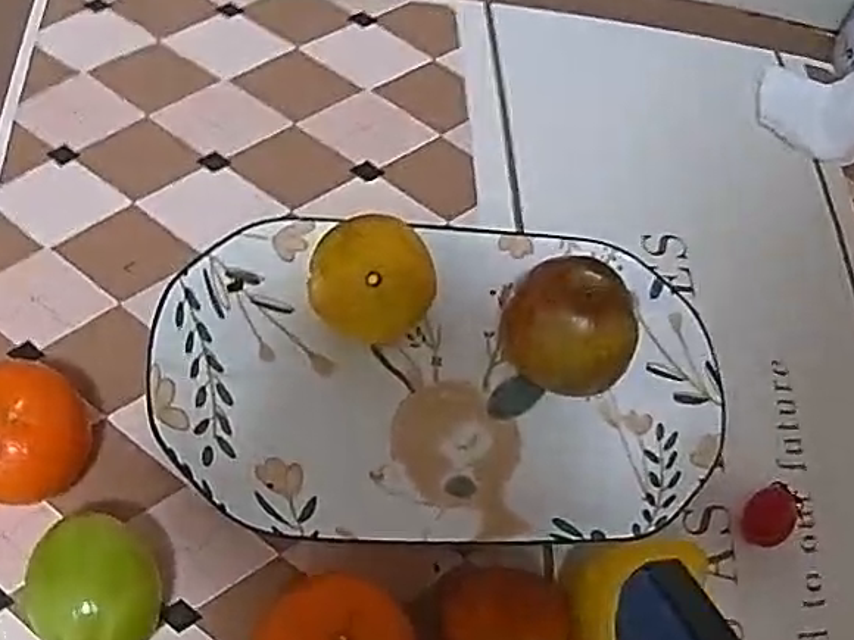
In image coordinates where x increases rightward, what sign, positive or negative, does the horizontal displacement from the yellow citrus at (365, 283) to the green fruit at (87, 595) have?
a. positive b. negative
b

Suppose I rotate this shot 90° counterclockwise to make it portrait. Will the yellow citrus sit higher or lower in the frame than the green fruit at (87, 595)?
a. lower b. higher
b

